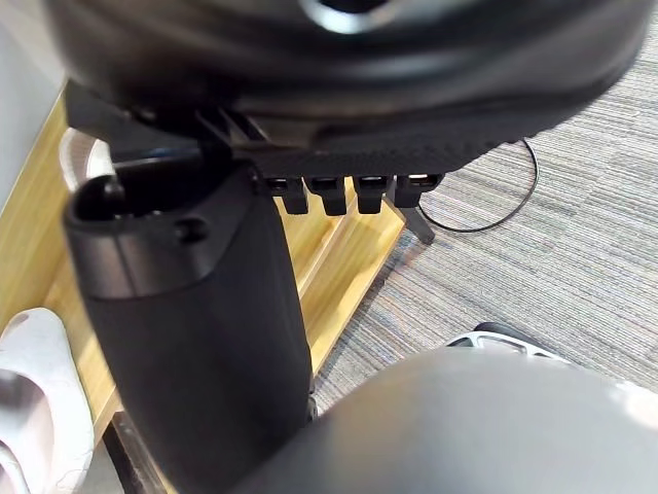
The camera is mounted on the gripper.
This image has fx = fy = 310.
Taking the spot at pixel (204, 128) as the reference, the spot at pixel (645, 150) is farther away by 17.2 inches.
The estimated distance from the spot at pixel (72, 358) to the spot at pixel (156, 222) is 15.6 inches.
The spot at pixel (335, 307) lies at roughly 22.7 inches from the camera.
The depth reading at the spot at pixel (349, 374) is 25.2 inches.
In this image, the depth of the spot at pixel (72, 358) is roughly 13.0 inches.
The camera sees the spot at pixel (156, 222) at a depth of 1.9 inches.
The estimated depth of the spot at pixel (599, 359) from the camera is 18.0 inches.
